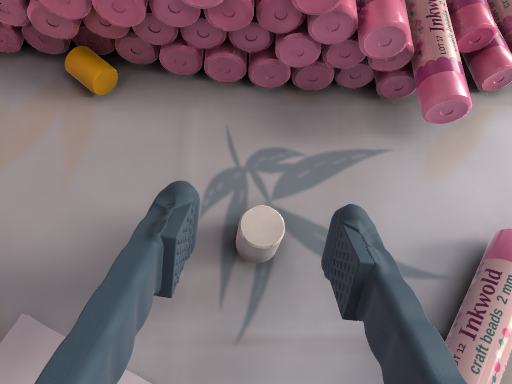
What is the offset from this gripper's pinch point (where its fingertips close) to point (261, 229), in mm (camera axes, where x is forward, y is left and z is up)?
(22, 0, -2)

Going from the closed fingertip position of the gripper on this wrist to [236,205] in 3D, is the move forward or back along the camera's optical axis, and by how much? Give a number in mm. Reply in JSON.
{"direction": "forward", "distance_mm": 53}

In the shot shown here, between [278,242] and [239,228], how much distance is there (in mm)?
20

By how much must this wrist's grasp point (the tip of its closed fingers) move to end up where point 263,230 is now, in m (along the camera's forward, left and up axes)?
(0.022, -0.001, -0.002)

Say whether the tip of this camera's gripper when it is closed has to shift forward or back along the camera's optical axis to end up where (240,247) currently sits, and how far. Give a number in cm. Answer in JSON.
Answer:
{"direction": "forward", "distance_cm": 3.2}

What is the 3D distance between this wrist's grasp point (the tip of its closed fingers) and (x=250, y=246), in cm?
2.3

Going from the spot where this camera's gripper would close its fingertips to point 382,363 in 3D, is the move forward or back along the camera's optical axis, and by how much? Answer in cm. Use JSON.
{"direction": "back", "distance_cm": 5.3}

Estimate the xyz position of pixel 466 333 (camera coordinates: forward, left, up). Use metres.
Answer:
(0.190, -0.096, -0.065)

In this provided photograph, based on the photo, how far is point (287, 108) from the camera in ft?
0.862

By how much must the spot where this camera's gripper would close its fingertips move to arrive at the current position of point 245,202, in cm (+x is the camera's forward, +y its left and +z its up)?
(5.4, 0.9, 1.0)

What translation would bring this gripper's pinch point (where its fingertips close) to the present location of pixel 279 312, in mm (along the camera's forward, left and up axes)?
(30, -9, -44)

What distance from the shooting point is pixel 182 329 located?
0.641ft

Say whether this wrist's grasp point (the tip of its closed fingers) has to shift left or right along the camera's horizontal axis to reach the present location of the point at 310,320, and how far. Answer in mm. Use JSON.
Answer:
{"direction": "right", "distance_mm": 24}

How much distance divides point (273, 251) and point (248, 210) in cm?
2.4

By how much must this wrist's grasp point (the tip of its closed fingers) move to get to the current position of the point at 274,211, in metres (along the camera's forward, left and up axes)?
(0.027, -0.006, 0.006)

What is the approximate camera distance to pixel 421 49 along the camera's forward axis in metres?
0.240

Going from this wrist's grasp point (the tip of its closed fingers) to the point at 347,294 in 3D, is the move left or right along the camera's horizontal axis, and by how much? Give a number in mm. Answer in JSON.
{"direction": "right", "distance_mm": 29}

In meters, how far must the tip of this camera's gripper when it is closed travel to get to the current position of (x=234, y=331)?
0.056

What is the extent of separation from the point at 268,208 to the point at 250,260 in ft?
0.099

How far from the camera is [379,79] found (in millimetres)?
261
